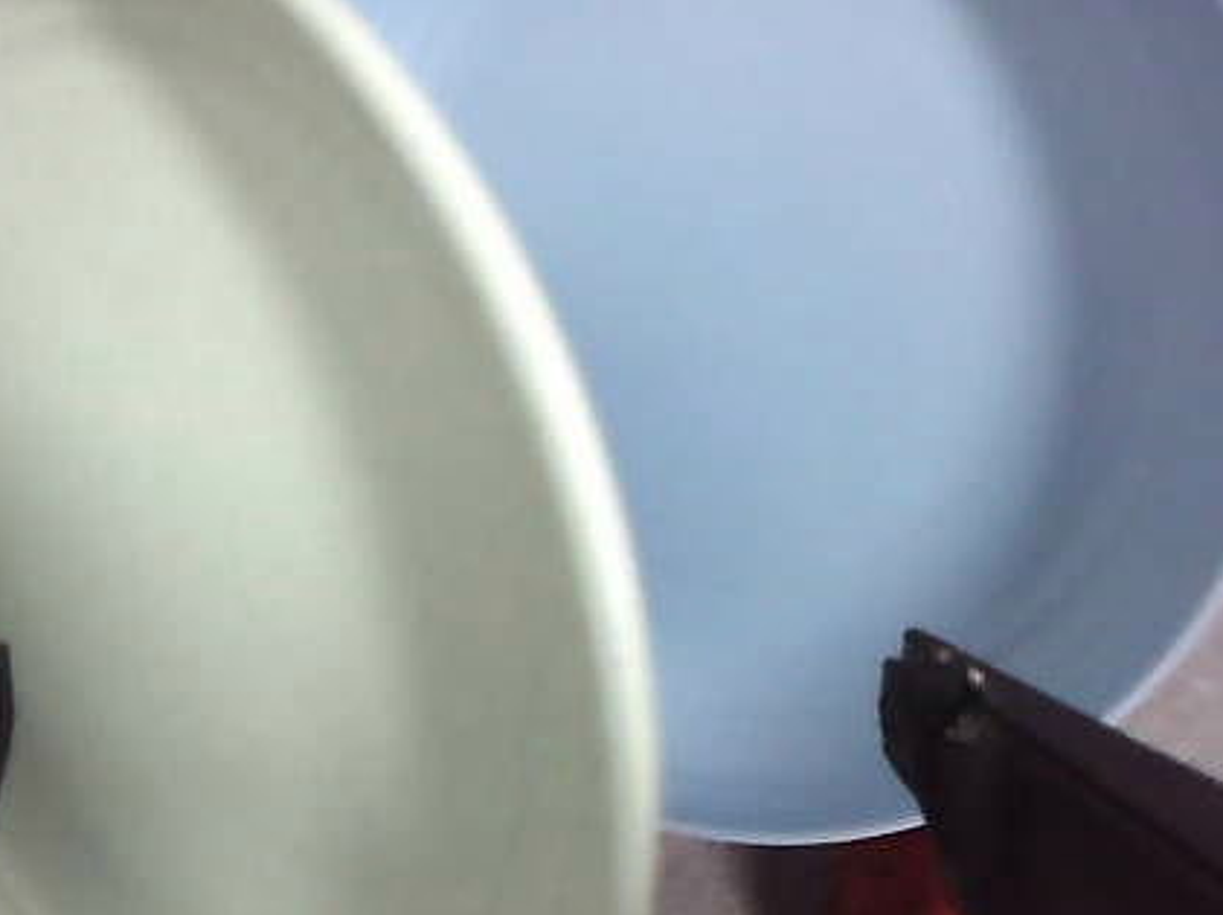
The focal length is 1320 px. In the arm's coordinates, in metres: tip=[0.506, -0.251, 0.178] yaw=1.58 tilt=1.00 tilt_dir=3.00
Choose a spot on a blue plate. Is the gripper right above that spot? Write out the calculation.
Blue plate: pixel (855, 94)
Spot straight below the gripper: (404, 775)
Gap right in the image ≈ 0.077 m
Gap up in the image ≈ 0.128 m
Image right, in the arm's axes = (cos(yaw), sin(yaw)) = (cos(1.58), sin(1.58)) = (-0.009, 1.000)
Image up, in the arm's axes = (-sin(yaw), cos(yaw)) = (-1.000, -0.009)
Move = gap right × image right + gap up × image up = 0.077 × (-0.009, 1.000) + 0.128 × (-1.000, -0.009) = (-0.129, 0.076) m
Target = tip + move = (0.506, -0.251) + (-0.129, 0.076) = (0.377, -0.175) m
Length of the move = √((-0.129)² + 0.076²) = 0.150 m
Lined up (within 0.02 m)? 0.150 ≥ 0.02, so no
